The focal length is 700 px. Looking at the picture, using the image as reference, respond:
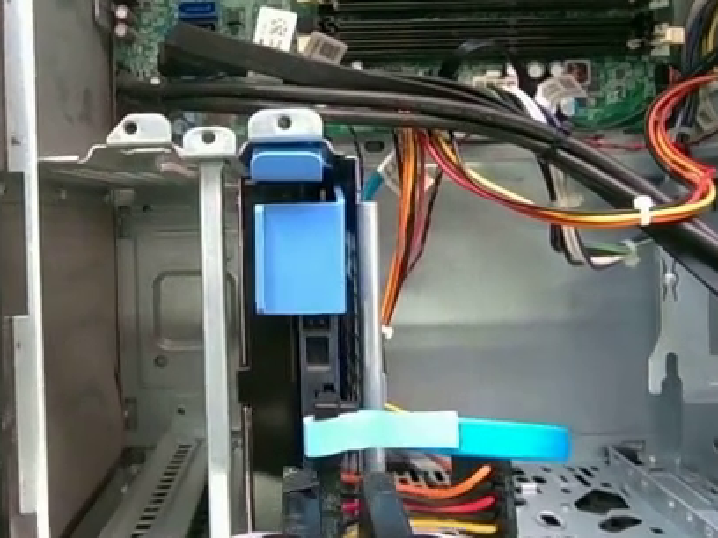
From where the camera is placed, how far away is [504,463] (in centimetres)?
18.1

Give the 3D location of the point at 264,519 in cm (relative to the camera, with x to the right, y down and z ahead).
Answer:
(-2.3, 6.1, 17.1)

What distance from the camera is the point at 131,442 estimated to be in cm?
31.0

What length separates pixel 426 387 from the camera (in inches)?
12.94

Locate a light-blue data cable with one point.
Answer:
[439,436]

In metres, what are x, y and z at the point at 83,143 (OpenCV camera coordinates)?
(-0.103, -0.047, 0.250)

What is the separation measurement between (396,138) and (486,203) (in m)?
0.090

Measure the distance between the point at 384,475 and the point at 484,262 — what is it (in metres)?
0.188

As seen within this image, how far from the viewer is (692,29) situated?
30.3cm

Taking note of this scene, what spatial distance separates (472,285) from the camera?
32.8 centimetres

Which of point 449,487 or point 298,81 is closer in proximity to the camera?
point 449,487

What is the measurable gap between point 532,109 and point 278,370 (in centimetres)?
15.2

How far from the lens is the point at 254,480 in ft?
0.560

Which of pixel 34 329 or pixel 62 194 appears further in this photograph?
pixel 62 194

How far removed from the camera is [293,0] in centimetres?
29.4

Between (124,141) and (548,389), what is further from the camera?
(548,389)

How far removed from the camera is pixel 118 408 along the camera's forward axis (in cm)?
29.6

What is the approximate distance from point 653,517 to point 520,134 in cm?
15.2
